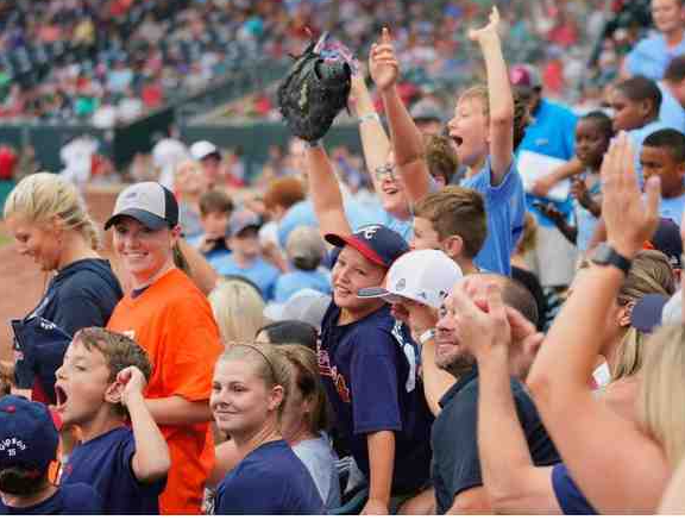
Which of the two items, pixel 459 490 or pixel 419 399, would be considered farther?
pixel 419 399

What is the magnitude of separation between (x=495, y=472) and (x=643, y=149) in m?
3.55

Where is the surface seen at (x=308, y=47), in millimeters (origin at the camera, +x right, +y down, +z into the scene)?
(-139, -873, 5481)

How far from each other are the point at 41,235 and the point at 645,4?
14.3 m

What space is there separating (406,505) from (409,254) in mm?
859

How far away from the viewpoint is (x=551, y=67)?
20391 millimetres

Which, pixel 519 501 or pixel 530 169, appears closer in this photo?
pixel 519 501

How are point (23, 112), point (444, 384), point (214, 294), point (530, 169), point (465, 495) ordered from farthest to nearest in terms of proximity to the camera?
point (23, 112) → point (530, 169) → point (214, 294) → point (444, 384) → point (465, 495)

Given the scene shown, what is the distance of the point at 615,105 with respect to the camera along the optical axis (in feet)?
23.3

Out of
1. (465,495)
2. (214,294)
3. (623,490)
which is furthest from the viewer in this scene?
(214,294)

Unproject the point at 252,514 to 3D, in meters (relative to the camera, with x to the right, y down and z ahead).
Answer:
(-0.25, 0.70, 3.71)

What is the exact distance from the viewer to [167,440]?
4429 millimetres

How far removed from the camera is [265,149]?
70.5 ft

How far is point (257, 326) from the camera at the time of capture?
572 cm

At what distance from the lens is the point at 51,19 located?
101 feet

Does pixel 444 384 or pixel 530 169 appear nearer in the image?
pixel 444 384

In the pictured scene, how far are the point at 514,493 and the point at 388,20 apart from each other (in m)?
25.5

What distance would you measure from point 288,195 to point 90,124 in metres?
15.5

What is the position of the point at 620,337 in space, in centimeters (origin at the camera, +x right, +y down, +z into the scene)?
(88, 24, 424)

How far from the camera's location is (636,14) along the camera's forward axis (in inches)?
708

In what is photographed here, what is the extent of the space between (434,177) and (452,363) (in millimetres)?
2258

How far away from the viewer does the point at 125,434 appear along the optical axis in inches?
161

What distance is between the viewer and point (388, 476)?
4.26 metres
